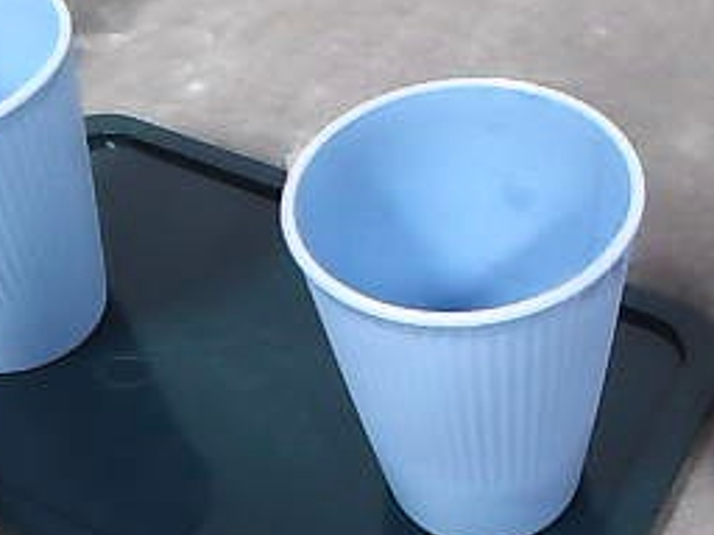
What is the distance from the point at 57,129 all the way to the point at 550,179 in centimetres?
13.5

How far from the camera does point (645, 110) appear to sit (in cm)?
45.8

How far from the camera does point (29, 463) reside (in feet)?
1.22

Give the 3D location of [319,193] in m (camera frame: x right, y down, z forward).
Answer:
(-0.009, -0.017, 0.297)

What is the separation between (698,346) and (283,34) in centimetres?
22.4

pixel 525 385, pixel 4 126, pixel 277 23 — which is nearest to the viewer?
pixel 525 385

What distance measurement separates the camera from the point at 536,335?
26.4 cm

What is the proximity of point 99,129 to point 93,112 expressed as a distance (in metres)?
0.02

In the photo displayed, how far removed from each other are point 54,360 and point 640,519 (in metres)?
0.19

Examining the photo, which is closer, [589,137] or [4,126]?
[589,137]

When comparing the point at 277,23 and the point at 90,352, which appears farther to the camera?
the point at 277,23

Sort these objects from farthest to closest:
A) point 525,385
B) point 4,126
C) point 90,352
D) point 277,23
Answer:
point 277,23, point 90,352, point 4,126, point 525,385

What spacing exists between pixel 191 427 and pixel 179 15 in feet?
0.71

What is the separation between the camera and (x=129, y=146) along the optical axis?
0.47m

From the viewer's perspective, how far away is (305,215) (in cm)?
28.9

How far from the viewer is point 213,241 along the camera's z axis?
429 mm

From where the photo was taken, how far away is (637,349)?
379mm

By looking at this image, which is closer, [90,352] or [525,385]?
[525,385]

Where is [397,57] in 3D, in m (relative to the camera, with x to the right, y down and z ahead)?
(0.016, -0.083, 0.495)

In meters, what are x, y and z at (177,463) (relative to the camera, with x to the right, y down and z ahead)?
(-0.052, 0.057, 0.367)

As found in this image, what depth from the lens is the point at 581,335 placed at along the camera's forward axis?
274 mm

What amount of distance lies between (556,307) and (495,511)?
8.4 centimetres

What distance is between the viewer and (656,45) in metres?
0.48
